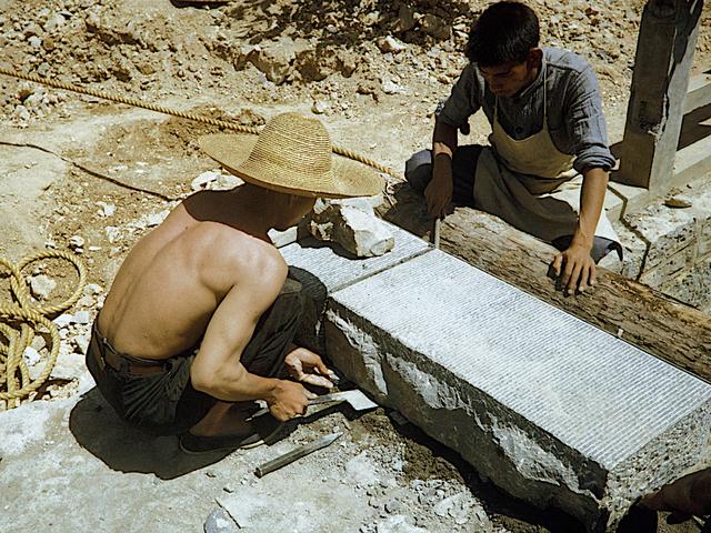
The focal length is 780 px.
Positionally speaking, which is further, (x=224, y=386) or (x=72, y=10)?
(x=72, y=10)

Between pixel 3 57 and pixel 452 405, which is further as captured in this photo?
pixel 3 57

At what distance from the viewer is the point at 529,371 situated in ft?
9.80

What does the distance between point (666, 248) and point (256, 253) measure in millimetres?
3125

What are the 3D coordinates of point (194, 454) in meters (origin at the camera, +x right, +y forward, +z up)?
(-0.67, 3.25, -0.78)

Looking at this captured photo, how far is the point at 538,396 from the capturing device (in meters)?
2.85

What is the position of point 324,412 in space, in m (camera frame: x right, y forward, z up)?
(-0.13, 3.45, -0.64)

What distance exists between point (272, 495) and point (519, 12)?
2.34 metres

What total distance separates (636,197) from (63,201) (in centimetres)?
383

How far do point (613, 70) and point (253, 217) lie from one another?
5.55 metres

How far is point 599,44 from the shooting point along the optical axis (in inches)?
301

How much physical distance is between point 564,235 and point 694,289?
1469mm

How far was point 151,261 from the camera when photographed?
2.96 meters

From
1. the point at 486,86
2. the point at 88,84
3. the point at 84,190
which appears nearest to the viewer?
the point at 486,86

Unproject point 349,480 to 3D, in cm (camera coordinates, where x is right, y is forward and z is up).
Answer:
(-2, 311, -85)

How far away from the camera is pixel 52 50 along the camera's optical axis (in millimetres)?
7379

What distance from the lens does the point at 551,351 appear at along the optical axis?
3.10 m

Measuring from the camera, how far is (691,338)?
3.14 m

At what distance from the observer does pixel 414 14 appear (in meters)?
7.53

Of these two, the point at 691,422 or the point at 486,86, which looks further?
the point at 486,86

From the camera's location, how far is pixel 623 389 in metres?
2.88

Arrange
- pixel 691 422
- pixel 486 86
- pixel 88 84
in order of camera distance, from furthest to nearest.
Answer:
pixel 88 84 > pixel 486 86 > pixel 691 422

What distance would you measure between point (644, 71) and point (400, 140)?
2177 millimetres
